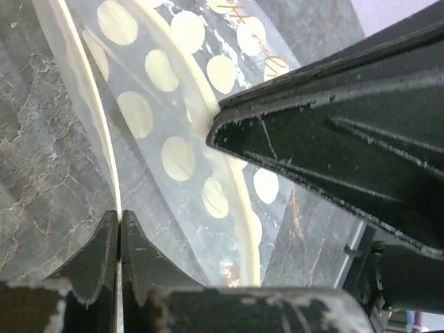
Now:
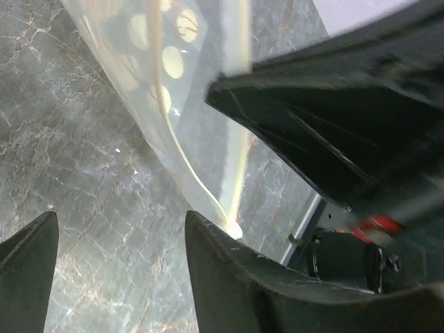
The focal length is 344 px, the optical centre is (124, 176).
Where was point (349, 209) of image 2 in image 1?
moved
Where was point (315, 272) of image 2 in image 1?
[379, 290]
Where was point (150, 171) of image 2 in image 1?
hidden
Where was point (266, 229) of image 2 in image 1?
[324, 231]
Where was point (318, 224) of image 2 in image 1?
[376, 236]
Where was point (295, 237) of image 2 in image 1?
[351, 247]
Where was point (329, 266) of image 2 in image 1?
[397, 282]
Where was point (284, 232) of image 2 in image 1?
[341, 239]
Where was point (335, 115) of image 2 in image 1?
moved
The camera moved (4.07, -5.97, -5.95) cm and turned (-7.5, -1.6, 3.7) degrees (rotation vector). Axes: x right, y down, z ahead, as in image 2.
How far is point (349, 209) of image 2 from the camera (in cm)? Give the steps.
In image 1: it moved, so can't triangulate
Depth by eye ≈ 14.0 cm
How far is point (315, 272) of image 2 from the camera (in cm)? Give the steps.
In image 1: (379, 290)
Lens distortion: small
Corrected for the turn = (379, 290) rotated by (7.5, 1.6, -3.7) degrees = (391, 227)
Parallax in x = 391 − 315 = 76 px
Pixels from centre = 391 − 124 = 267 px
Depth = (focal length × move right − pixels from centre × move ahead) ÷ parallax = (344 × 4.07 − 267 × (-5.95)) ÷ 76 = (1400.08 − (-1588.65)) ÷ 76 = 2988.73 ÷ 76 = 39.3 cm
